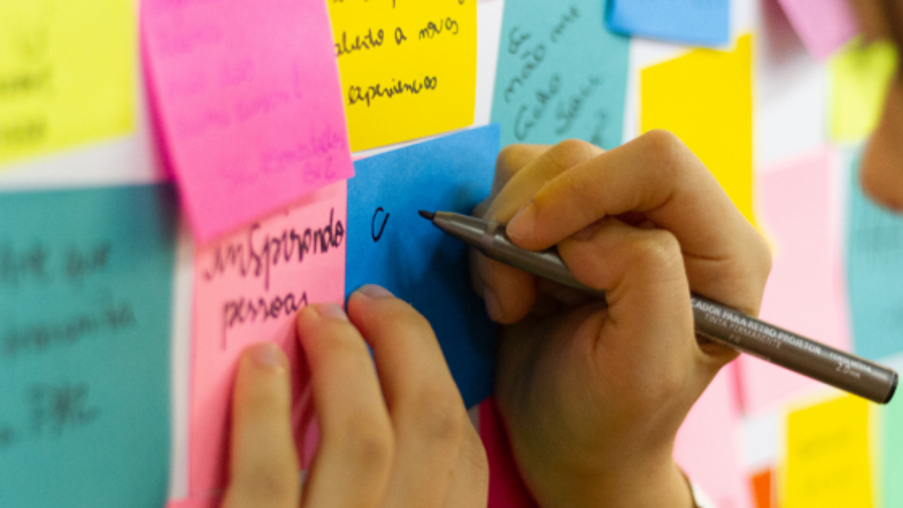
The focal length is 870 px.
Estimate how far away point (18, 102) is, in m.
0.158
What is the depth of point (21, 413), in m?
0.163
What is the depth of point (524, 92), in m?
0.256
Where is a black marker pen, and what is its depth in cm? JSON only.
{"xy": [705, 315], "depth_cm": 23.3}
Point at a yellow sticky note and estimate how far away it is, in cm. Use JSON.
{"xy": [708, 112], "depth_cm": 31.8}
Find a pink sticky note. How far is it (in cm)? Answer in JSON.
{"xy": [257, 313], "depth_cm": 19.4}
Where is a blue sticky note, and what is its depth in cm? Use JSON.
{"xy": [423, 244], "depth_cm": 23.5}
